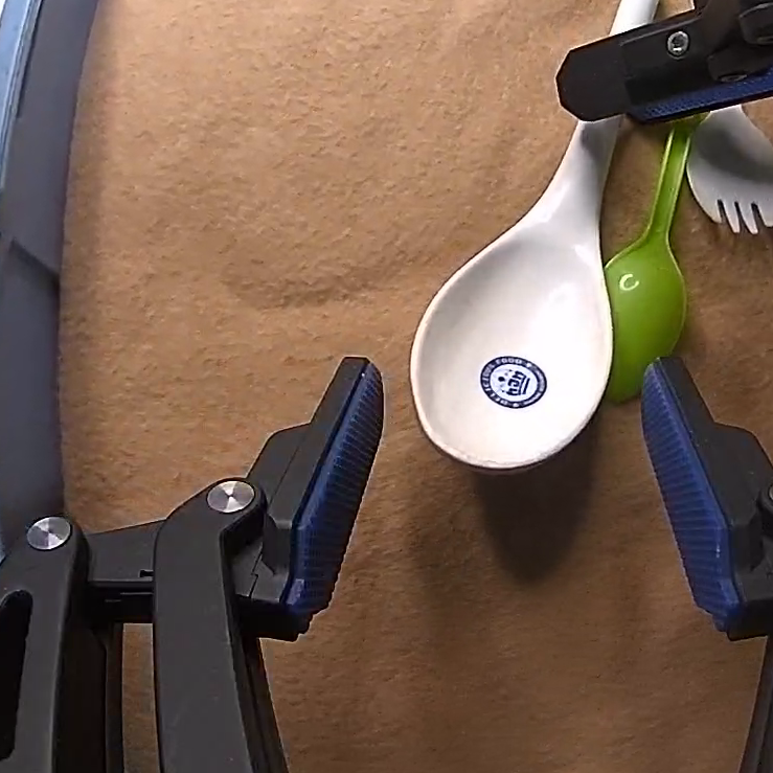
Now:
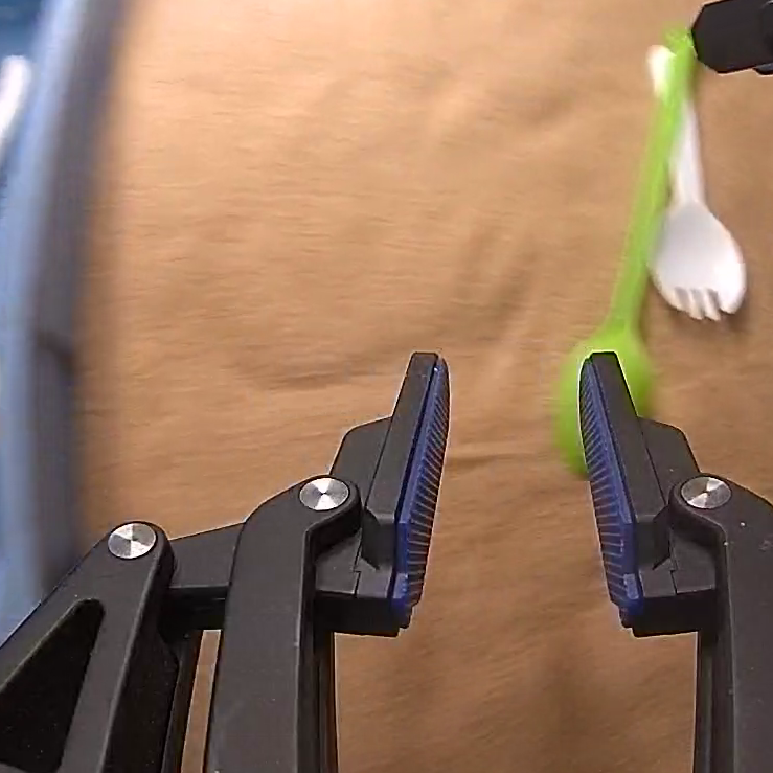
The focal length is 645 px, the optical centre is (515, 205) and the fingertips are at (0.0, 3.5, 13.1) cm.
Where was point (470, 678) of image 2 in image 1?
[486, 632]
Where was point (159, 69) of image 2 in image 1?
out of view
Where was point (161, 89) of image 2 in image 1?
out of view
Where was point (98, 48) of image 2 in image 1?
out of view
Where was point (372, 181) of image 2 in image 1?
[384, 81]
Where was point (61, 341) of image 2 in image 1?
[42, 261]
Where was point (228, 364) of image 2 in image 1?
[222, 281]
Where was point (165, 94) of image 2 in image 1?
out of view
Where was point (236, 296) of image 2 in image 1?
[233, 207]
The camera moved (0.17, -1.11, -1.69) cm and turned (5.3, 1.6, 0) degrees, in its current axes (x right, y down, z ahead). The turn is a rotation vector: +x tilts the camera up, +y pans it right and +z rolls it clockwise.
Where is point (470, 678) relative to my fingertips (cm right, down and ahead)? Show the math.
In image 1: (486, 632)
Lens distortion: too large to triangulate
Depth ~ 13.0 cm
Right of the camera ~ -1.1 cm
Down from the camera ~ 11.9 cm
Offset = (right, down, depth) - fingertips = (-1.1, 11.9, 13.0) - (0.0, 3.5, 13.1) = (-1.1, 8.4, -0.1) cm
Would the fingertips close on that exact spot? no
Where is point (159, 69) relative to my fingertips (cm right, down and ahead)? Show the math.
In image 1: out of view, so can't triangulate
Depth ~ 19.4 cm
Right of the camera ~ -12.2 cm
Down from the camera ~ -4.7 cm
Offset = (right, down, depth) - fingertips = (-12.2, -4.7, 19.4) - (0.0, 3.5, 13.1) = (-12.2, -8.2, 6.3) cm
Would the fingertips close on that exact spot? no
